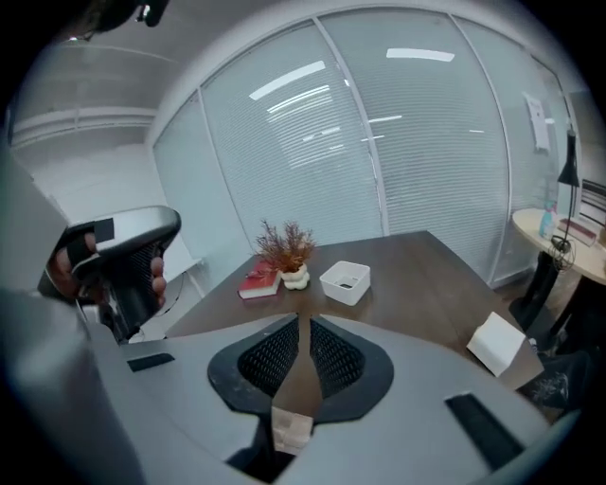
Find the depth of the dried plant at (x=285, y=251).
Options: 504mm | 233mm

504mm

between the spot at pixel (x=362, y=282) and the spot at pixel (x=302, y=147) which is further from camera
Options: the spot at pixel (x=362, y=282) | the spot at pixel (x=302, y=147)

the spot at pixel (x=302, y=147)

Depth estimate for the spot at pixel (x=277, y=198), please.
Options: 1023mm | 1919mm | 6750mm | 3599mm

1023mm

Is the gap between the camera and the spot at pixel (x=278, y=206) smaller than 2000mm?
Options: Yes | No

Yes

Give the depth of the spot at pixel (x=375, y=262) relative to the camera.
Options: 597mm | 1162mm

597mm

Compute the depth of the spot at pixel (x=324, y=156) in camera coordinates.
Options: 538mm | 354mm | 820mm | 1248mm

820mm

How far back from the lens is the spot at pixel (x=281, y=158)?
Options: 896mm | 1822mm

896mm

Could you tell me how far apart the dried plant at (x=285, y=251) and the spot at pixel (x=324, y=156) really are?
Options: 2333mm | 1262mm | 4311mm | 683mm

683mm

